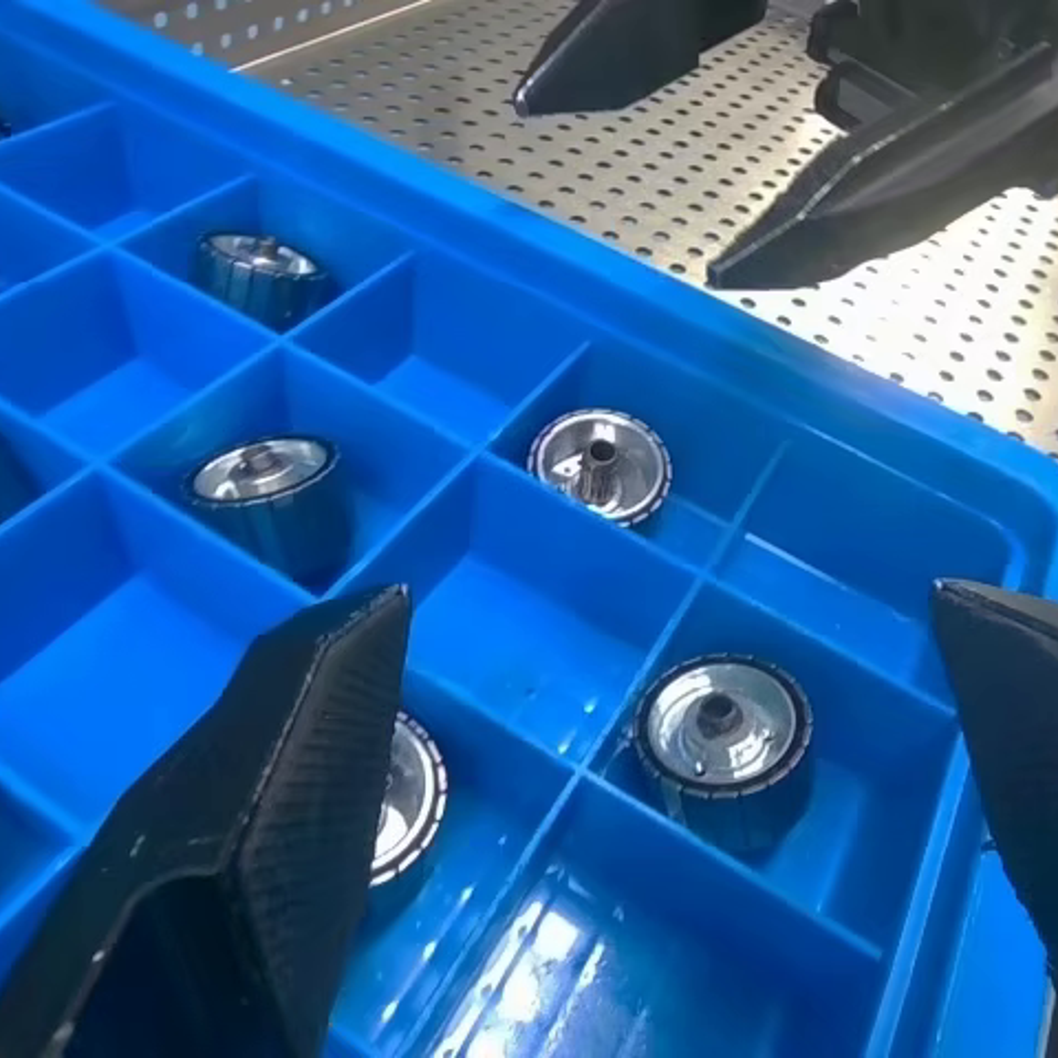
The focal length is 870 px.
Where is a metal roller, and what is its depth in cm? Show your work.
Location: (719, 721)
Opposite edges: (637, 751), (809, 757)
Size in the image = √((809 - 637)² + (757 - 751)²) = 172 px
Actual size ≈ 3.2 cm
Depth = focal length × actual size / size in the image = 870 × 3.2 / 172 = 16.2 cm
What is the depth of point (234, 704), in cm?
7.2
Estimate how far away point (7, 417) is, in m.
0.177
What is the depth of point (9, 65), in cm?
26.0
